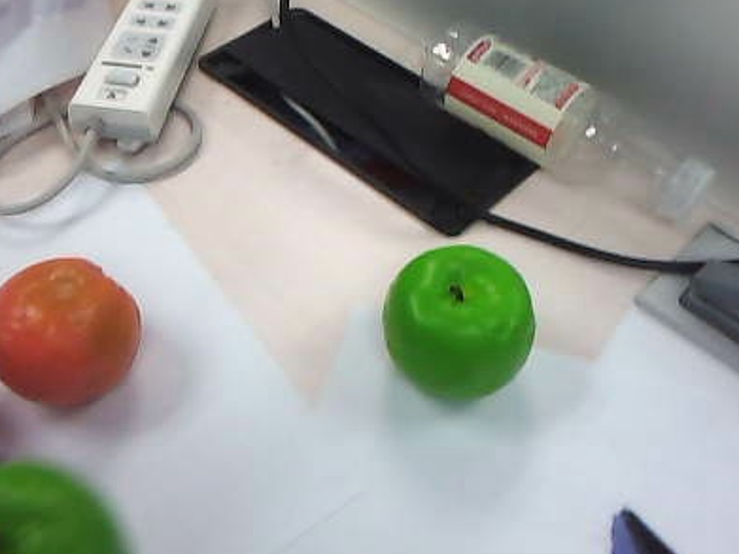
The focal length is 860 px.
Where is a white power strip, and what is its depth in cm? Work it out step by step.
Location: (123, 99)
Opposite edges: (111, 35), (185, 68)
Size in pixels = √((185 − 111)² + (68 − 35)²) = 81 px
Physical size ≈ 6.0 cm
Distance from the camera = focal length × physical size / size in pixels = 860 × 6.0 / 81 = 63.7 cm
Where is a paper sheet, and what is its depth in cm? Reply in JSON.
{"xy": [206, 464], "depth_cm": 45.2}
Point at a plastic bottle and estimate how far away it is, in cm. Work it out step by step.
Location: (526, 103)
Opposite edges: (430, 44), (694, 203)
Size in pixels = √((694 − 430)² + (203 − 44)²) = 308 px
Physical size ≈ 20.7 cm
Distance from the camera = focal length × physical size / size in pixels = 860 × 20.7 / 308 = 57.8 cm
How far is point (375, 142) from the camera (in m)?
0.606
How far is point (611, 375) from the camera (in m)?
0.491
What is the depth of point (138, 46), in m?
0.632
